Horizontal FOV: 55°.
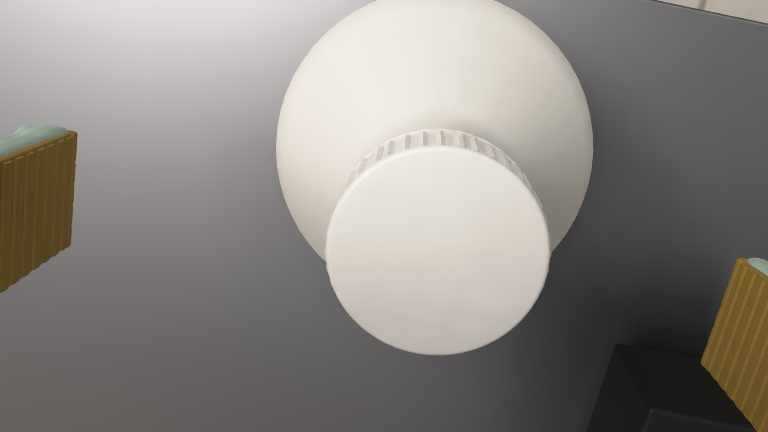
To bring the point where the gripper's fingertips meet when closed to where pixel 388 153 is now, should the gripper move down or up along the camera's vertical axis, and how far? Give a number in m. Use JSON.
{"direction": "up", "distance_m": 0.022}

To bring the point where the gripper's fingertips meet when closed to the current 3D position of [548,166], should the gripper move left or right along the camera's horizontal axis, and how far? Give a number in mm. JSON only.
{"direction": "right", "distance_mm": 44}

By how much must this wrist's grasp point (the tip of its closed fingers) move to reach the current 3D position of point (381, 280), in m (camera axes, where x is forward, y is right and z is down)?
(-0.035, -0.005, 0.005)

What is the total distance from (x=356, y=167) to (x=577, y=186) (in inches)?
3.65

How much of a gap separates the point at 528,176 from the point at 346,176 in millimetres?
51

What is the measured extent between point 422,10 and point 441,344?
0.359 ft

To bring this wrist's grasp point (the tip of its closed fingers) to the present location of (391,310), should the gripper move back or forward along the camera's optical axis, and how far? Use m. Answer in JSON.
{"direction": "back", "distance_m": 0.033}

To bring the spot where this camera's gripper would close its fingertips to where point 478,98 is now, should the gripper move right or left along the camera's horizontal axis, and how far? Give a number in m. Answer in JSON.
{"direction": "right", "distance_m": 0.022}

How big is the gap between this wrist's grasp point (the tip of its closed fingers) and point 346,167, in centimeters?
2.8

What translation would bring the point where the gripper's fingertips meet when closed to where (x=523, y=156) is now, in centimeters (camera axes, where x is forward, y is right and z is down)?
(0.5, 3.5, -2.6)

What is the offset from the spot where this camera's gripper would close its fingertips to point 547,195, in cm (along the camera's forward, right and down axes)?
(1.9, 4.5, -1.5)

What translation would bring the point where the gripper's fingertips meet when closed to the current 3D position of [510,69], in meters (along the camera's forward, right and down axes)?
(0.017, 0.033, -0.052)

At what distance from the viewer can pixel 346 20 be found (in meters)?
0.239

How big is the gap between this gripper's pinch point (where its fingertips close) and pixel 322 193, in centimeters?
3.5

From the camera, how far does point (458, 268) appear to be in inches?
6.42

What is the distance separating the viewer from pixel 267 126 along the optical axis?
1.247ft

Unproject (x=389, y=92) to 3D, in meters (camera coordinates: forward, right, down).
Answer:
(0.207, 0.002, -0.035)

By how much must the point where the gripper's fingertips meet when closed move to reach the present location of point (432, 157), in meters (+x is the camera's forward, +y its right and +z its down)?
(-0.044, 0.006, -0.021)

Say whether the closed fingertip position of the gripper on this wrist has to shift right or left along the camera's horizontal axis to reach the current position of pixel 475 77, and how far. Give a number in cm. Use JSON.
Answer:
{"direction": "right", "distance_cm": 2.2}

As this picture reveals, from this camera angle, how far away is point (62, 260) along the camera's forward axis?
409 mm
